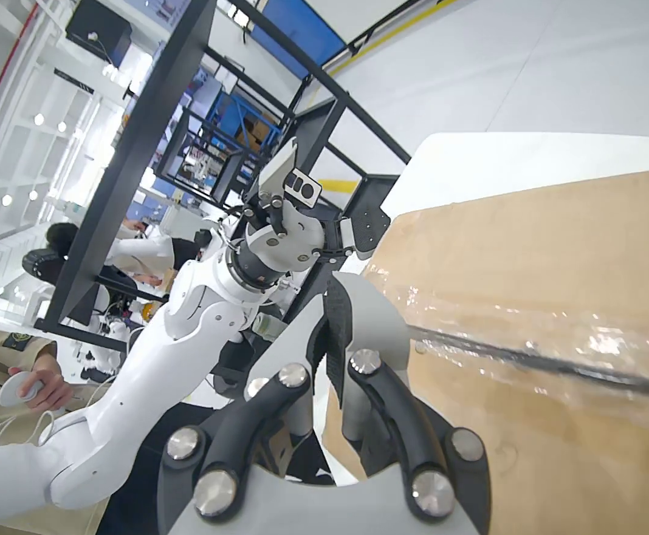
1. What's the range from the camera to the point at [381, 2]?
about 243.8 centimetres
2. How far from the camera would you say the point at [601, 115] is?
about 90.5 centimetres
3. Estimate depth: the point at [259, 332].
about 101.4 centimetres
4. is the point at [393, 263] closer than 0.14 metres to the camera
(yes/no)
no
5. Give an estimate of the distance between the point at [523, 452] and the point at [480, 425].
about 2.4 centimetres
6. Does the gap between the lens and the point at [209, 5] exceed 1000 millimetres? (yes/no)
no
